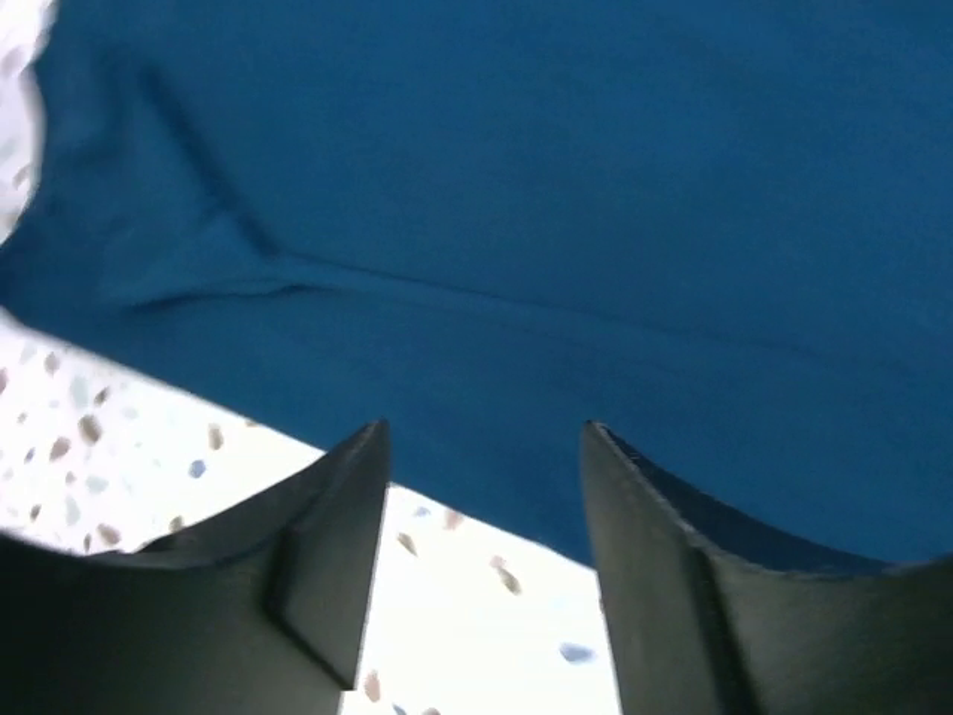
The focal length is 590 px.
fingertip-to-navy cloth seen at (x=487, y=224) distance: 17.8 cm
